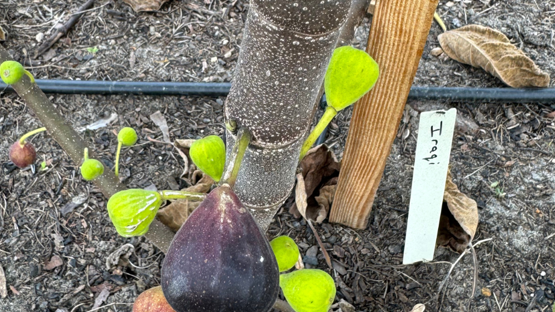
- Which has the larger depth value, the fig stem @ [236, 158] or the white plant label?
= white plant label
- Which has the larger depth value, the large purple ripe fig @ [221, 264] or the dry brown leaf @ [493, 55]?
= dry brown leaf
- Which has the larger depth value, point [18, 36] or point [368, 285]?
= point [18, 36]
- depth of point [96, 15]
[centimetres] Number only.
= 70.4
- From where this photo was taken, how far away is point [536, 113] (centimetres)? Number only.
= 64.9
